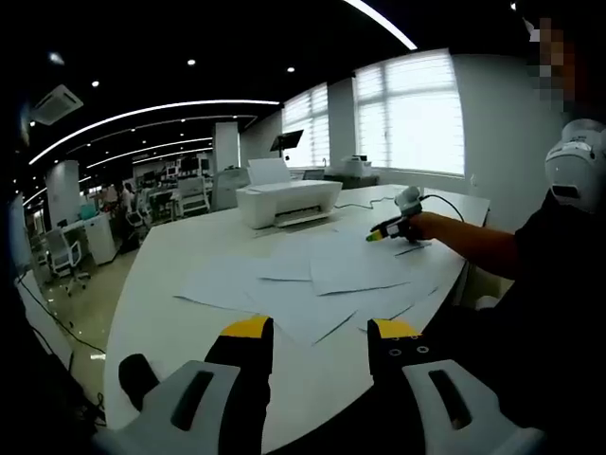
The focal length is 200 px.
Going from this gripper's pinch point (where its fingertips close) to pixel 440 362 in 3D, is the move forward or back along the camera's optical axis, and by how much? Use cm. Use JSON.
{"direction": "back", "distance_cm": 7.1}

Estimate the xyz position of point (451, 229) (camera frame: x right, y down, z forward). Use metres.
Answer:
(0.341, 0.008, 0.427)

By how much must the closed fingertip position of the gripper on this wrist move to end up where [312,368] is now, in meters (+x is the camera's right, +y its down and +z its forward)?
(-0.003, 0.124, 0.077)

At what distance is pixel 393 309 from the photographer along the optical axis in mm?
296

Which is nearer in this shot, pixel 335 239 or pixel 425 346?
pixel 425 346

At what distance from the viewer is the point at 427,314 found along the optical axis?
0.889 ft

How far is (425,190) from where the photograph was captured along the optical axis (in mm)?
1738

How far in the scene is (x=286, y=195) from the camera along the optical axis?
0.731 metres

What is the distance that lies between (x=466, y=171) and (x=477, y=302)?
217.2 cm

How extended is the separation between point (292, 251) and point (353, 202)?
0.732 metres

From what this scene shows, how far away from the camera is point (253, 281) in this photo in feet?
1.309

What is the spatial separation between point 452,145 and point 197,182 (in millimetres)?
3664

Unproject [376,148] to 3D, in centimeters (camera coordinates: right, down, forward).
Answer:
(90.9, -121.0, 282.0)

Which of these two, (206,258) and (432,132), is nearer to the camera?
(206,258)

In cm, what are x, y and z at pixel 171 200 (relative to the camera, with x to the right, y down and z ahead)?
(-243.5, -44.1, 266.2)

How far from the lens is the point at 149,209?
344.1 cm

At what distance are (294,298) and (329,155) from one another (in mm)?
3538

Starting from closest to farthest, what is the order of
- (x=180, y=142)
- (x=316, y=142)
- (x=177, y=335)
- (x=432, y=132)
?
(x=177, y=335) → (x=432, y=132) → (x=316, y=142) → (x=180, y=142)

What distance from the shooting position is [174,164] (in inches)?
195.80

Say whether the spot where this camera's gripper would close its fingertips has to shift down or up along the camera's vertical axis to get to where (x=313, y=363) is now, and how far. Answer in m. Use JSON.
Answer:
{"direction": "down", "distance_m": 0.121}

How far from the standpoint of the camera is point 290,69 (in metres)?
2.385

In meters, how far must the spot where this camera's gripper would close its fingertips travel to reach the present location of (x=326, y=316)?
0.196

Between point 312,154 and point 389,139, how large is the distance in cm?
179.4

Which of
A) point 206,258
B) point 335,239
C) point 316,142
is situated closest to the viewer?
point 206,258

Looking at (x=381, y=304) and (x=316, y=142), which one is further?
(x=316, y=142)

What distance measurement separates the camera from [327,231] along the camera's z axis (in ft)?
2.261

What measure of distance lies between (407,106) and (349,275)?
9.177ft
